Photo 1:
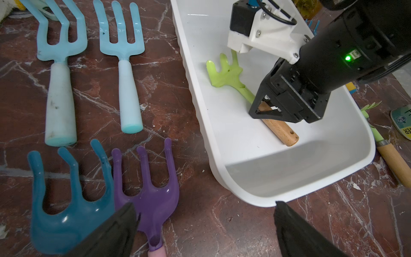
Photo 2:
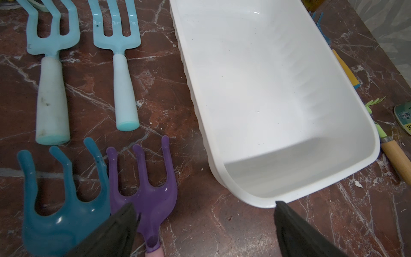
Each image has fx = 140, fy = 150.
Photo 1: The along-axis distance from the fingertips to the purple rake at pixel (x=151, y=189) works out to 61 mm.
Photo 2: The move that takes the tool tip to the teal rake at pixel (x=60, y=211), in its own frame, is 142 mm to the left, 45 mm down and 29 mm forward.
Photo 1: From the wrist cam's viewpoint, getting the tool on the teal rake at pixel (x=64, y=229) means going down.
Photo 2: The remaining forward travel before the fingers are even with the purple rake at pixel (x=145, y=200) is 48 mm.
